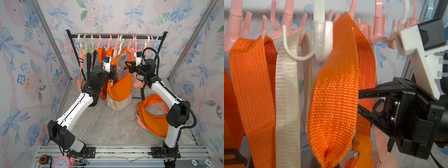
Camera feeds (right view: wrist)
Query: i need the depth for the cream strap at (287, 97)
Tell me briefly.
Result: Seen from the camera, the cream strap at (287, 97) lies at a depth of 17.6 centimeters.
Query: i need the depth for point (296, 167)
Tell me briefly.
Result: Seen from the camera, point (296, 167) lies at a depth of 19.2 centimeters.
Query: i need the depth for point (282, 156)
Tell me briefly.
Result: Seen from the camera, point (282, 156) lies at a depth of 18.8 centimeters.
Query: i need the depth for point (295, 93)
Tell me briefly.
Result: Seen from the camera, point (295, 93) lies at a depth of 17.5 centimeters.
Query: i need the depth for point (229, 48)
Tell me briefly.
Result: Seen from the camera, point (229, 48) lies at a depth of 13.9 centimeters.
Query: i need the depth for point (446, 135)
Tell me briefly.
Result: Seen from the camera, point (446, 135) lies at a depth of 18.2 centimeters.
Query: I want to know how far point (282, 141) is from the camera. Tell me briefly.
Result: From the viewpoint of this photo, point (282, 141) is 18.6 centimeters away.
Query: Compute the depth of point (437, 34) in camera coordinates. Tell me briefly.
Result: From the viewpoint of this photo, point (437, 34) is 16.6 centimeters away.
